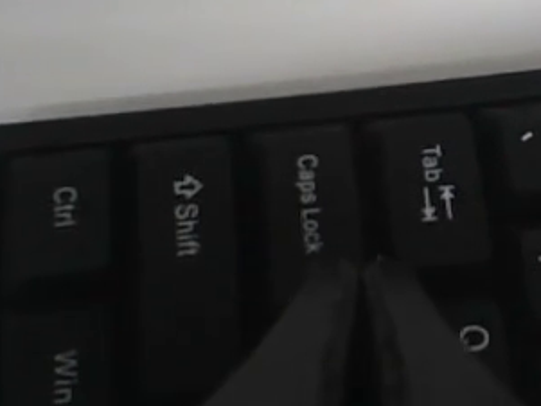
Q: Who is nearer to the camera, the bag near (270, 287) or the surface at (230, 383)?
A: Not in view.
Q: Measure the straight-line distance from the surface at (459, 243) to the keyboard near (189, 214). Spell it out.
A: Four centimetres.
